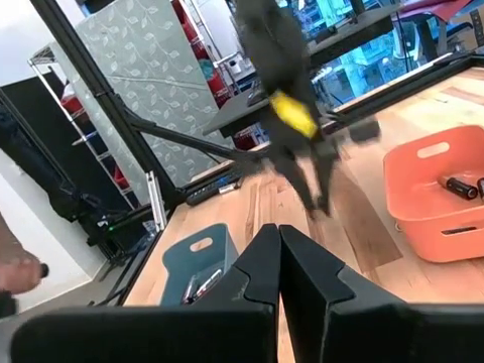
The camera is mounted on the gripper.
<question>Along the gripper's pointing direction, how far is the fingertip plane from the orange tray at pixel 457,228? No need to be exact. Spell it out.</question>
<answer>Thirteen centimetres</answer>
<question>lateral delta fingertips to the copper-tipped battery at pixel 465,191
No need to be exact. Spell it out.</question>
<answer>Twenty-one centimetres right</answer>
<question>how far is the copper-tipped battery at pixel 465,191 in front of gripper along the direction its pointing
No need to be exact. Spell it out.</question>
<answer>Twenty-one centimetres</answer>
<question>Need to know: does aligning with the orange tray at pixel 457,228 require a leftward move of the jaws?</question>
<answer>No</answer>
